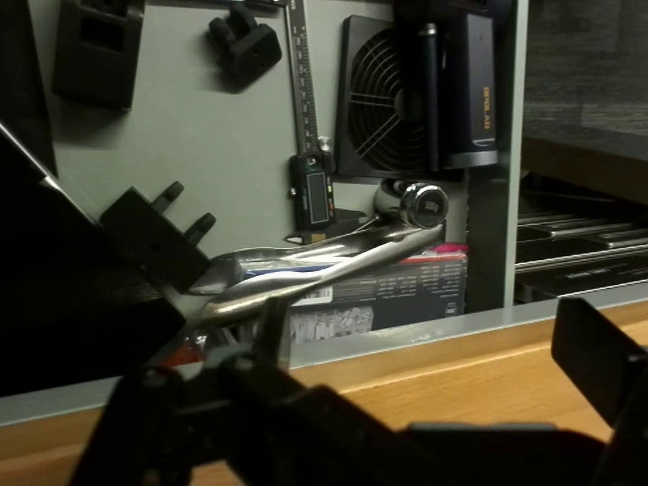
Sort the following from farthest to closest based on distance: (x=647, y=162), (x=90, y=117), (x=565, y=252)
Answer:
(x=647, y=162) > (x=565, y=252) > (x=90, y=117)

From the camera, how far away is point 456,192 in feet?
1.498

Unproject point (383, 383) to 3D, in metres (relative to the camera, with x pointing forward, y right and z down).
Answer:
(0.291, 0.035, 0.083)

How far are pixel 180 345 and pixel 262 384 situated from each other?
27.1cm

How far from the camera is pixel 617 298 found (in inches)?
16.56

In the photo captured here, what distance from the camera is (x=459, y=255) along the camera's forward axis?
440 mm

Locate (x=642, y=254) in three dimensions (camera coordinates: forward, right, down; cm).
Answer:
(56.6, 36.7, 1.3)

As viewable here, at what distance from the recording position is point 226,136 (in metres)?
0.376

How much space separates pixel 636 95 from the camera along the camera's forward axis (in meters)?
1.388

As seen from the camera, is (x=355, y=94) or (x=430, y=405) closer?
(x=430, y=405)

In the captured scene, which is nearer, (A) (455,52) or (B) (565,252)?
(A) (455,52)

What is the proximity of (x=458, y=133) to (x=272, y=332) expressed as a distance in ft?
1.029

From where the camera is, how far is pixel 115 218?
33.4 centimetres

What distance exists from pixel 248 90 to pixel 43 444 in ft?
0.864

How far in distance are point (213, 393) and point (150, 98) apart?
29.4cm

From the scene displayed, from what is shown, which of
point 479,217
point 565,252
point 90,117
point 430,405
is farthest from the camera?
point 565,252

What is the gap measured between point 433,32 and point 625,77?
1275mm

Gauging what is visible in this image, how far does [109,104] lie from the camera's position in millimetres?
318

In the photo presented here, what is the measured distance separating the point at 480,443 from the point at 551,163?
0.929 m

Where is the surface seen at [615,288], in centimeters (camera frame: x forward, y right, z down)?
(45.0, 26.7, 4.2)

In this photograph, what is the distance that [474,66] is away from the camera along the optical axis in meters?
0.386

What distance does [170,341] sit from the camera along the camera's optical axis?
360mm

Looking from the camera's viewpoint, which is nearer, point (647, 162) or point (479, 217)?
point (479, 217)
